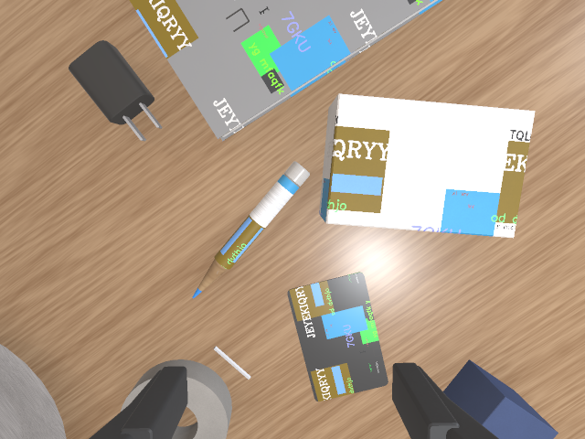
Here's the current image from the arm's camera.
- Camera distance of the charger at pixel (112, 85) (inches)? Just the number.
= 8
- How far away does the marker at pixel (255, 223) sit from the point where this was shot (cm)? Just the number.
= 22
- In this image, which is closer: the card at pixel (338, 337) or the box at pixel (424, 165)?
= box
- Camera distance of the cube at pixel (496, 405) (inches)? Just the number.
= 8
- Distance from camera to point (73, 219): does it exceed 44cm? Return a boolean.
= false
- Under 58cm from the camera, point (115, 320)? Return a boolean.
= true
